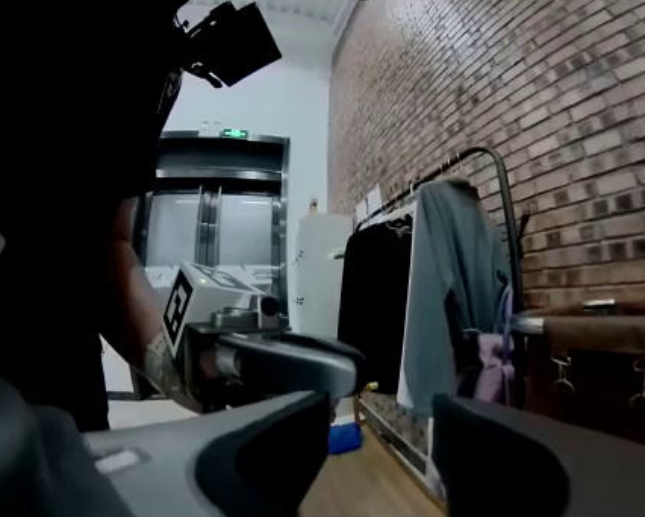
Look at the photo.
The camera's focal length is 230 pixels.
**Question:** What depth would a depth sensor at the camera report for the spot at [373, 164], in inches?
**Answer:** 68.2 inches.

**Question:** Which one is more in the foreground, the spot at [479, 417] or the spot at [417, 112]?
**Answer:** The spot at [479, 417].

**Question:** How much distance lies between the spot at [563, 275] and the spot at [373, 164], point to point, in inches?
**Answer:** 61.1 inches.

